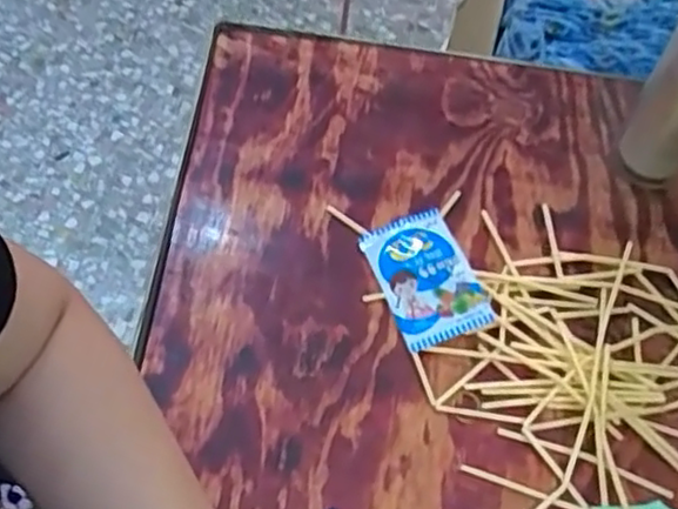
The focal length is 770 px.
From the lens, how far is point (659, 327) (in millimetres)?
565

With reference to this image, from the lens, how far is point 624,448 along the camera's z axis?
52.2 cm

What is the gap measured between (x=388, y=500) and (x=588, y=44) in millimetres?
720

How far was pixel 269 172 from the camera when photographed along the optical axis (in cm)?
63.3

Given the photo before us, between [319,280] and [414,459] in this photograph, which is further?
[319,280]

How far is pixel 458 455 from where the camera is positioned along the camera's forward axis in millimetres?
512

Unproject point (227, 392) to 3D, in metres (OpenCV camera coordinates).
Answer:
(-0.077, 0.095, 0.525)

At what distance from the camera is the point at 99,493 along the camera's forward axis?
13.38 inches

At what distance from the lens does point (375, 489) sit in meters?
0.495

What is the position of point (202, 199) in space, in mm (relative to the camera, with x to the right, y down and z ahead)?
(-107, -42, 614)

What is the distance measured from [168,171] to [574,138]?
2.959 ft

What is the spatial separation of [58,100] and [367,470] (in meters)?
1.209

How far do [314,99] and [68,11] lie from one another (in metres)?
1.141

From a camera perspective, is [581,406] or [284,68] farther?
[284,68]

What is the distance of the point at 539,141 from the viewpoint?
0.666 metres

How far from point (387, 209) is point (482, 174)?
87mm

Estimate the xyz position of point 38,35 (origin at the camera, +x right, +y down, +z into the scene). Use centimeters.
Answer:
(-60.2, -43.3, 158.6)

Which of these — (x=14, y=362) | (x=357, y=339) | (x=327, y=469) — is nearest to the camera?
(x=14, y=362)

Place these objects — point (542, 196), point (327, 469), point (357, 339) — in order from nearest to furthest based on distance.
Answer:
point (327, 469)
point (357, 339)
point (542, 196)

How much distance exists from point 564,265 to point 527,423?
0.457ft

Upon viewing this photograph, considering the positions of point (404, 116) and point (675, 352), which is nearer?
point (675, 352)

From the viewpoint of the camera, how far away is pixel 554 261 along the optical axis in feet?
1.953

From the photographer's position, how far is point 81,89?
1510 mm
